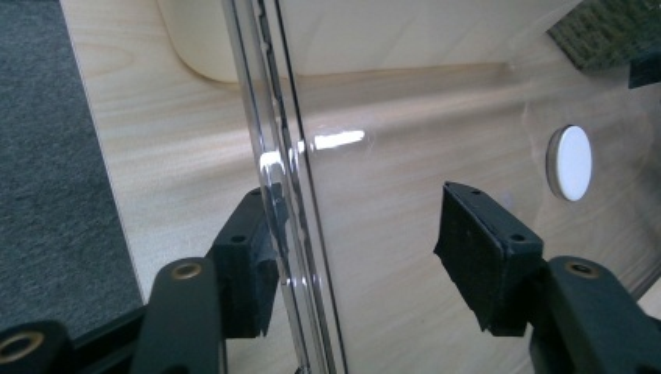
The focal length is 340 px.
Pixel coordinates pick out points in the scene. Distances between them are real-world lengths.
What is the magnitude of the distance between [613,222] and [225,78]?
0.282 metres

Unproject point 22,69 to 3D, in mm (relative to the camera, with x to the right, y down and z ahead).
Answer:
(-713, -272, 779)

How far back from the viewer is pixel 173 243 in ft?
0.417

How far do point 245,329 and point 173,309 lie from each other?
0.021 meters

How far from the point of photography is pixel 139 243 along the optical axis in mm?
123

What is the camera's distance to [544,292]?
0.066 m

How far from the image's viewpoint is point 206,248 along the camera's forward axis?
0.130 m

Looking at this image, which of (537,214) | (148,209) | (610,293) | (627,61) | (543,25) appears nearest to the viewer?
(610,293)

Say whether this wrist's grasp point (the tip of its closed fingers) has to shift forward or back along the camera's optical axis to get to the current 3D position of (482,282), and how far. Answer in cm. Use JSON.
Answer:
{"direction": "back", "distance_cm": 3.6}

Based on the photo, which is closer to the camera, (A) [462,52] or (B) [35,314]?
(A) [462,52]

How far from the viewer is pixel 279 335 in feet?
0.360

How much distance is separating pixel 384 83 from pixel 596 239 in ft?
0.588

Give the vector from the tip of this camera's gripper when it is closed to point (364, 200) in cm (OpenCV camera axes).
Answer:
(0.6, 0.0, 5.6)

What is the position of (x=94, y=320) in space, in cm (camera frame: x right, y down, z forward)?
(-44.3, 25.3, 63.0)

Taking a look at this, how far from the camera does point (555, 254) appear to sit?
0.205m

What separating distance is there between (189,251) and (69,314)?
2.253 ft

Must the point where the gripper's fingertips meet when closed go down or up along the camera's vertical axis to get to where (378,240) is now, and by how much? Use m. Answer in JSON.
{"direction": "down", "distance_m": 0.019}

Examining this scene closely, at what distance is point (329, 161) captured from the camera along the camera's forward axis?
17.2cm

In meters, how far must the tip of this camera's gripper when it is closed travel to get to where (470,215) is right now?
0.038

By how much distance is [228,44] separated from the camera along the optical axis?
13.9cm

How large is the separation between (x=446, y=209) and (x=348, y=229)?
67 mm

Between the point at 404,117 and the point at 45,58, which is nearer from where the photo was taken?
the point at 404,117

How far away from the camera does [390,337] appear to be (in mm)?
141

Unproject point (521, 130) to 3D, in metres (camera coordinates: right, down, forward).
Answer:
(0.144, -0.042, 0.252)

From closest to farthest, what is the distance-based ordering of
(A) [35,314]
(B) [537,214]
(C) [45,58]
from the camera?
(B) [537,214] < (A) [35,314] < (C) [45,58]

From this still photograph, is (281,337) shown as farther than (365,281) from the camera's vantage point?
No
